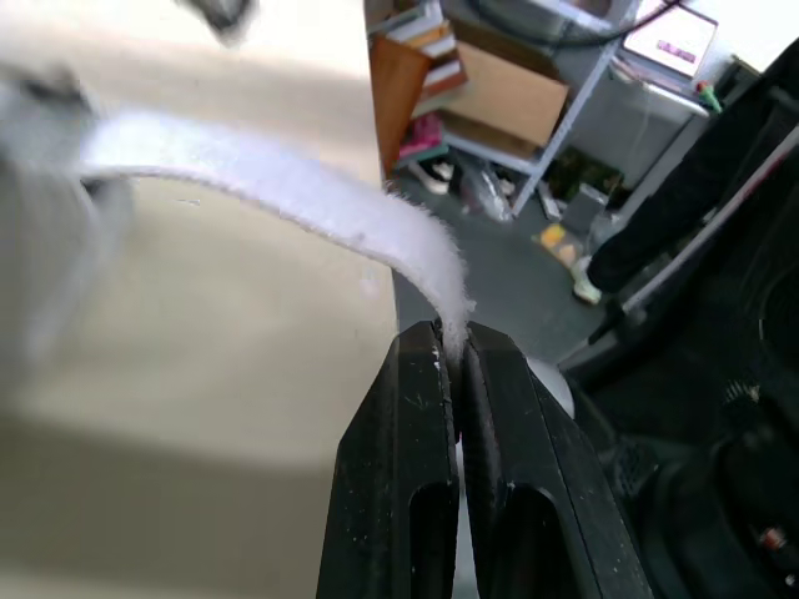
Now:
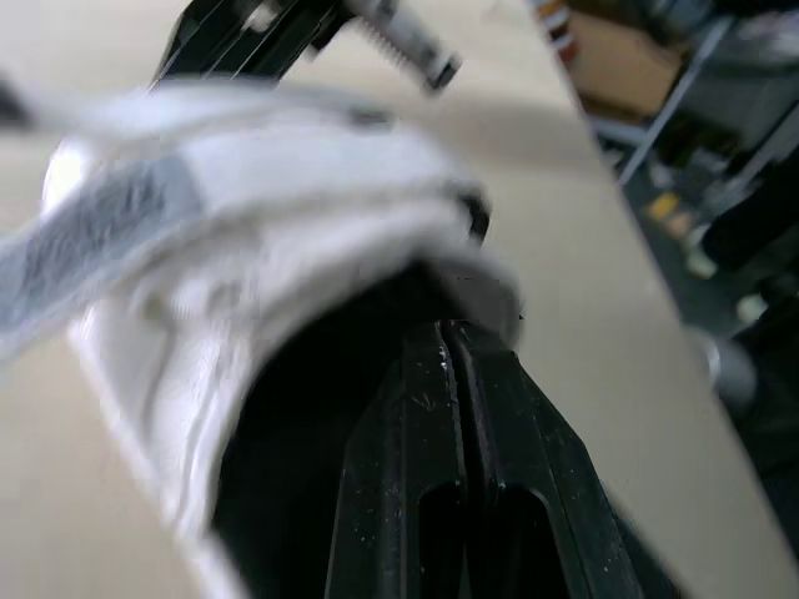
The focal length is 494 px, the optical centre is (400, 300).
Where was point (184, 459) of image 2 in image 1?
out of view
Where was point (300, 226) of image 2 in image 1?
out of view
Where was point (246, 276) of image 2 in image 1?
out of view
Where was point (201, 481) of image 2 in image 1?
out of view
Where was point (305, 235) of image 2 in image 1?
out of view
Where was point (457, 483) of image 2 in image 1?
on the gripper
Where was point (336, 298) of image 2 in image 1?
out of view
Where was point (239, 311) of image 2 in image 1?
out of view
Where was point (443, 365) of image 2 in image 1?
on the gripper
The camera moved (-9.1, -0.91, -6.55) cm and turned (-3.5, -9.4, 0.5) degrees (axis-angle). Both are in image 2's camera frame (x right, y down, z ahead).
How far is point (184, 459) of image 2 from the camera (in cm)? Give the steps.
Match in image 1: out of view, so can't triangulate
Depth by eye ≈ 8.3 cm
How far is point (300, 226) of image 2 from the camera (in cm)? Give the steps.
Match in image 1: out of view, so can't triangulate
Depth by eye ≈ 7.9 cm
